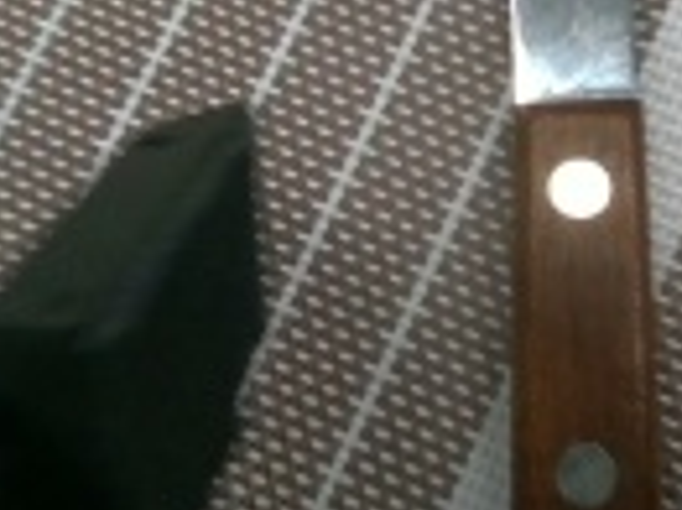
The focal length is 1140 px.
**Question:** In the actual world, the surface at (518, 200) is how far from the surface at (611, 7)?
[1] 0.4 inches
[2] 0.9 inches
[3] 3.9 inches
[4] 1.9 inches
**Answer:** [2] 0.9 inches

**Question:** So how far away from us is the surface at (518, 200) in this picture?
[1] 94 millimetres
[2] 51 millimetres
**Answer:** [1] 94 millimetres

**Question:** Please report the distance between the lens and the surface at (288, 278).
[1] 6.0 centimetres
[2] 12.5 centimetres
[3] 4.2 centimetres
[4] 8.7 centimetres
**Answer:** [2] 12.5 centimetres

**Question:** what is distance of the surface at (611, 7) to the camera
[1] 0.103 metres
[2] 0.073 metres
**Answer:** [1] 0.103 metres

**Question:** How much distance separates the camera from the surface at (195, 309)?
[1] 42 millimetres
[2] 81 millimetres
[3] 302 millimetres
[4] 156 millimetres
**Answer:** [2] 81 millimetres

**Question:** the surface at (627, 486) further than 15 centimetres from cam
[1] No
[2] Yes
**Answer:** [1] No

